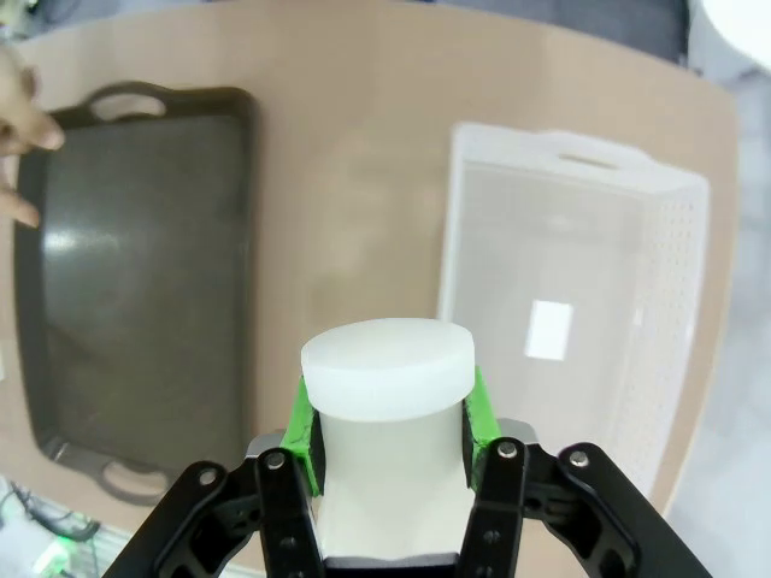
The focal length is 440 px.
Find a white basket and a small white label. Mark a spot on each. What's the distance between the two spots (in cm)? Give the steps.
White basket: pixel (576, 235), depth ≈ 35.8 cm
Small white label: pixel (549, 318), depth ≈ 36.9 cm
Difference across the image ≈ 7.7 cm
Depth difference = 36.9 - 35.8 = 1.1 cm
Total distance = √(difference across the image² + depth difference²) = √(7.7² + 1.1²) = 7.8 cm
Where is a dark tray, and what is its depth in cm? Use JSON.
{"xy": [133, 271], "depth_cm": 36.1}
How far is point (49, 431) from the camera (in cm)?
38.1
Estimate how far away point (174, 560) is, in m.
0.076
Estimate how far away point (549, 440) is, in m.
0.386
